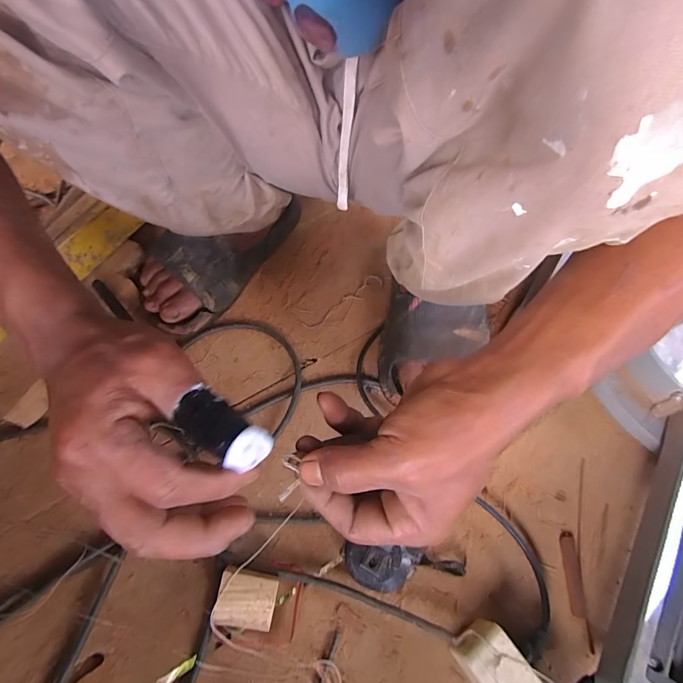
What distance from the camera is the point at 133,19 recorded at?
197 millimetres

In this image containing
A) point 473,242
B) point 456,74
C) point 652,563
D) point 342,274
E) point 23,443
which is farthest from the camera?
point 342,274

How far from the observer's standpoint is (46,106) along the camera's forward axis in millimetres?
219

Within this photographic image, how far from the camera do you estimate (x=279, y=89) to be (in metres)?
0.280

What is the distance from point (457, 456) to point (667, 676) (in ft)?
0.891

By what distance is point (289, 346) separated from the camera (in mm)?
486

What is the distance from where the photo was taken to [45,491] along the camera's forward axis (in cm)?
39.4

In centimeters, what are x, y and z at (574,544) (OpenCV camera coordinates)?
(22.9, 19.9, 39.0)

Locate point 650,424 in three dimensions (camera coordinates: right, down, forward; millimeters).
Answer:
(329, 89, 423)

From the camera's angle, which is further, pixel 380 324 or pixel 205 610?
pixel 380 324

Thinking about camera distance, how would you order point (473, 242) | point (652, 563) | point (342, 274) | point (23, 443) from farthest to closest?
1. point (342, 274)
2. point (23, 443)
3. point (652, 563)
4. point (473, 242)

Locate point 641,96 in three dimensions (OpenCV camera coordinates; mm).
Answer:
(79, -64, 104)

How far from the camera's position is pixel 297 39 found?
28.3 cm

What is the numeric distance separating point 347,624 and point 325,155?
0.425 meters

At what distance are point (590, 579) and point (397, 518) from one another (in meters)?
0.295

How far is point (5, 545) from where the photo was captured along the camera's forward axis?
1.224 ft

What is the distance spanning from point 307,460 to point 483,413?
0.325 ft

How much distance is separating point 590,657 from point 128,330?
0.458m

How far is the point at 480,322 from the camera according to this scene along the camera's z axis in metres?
0.451

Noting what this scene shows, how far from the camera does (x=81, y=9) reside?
0.543 feet

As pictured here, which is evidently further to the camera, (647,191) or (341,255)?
(341,255)

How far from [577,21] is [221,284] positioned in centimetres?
43.7

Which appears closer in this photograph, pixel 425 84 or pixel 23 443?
pixel 425 84
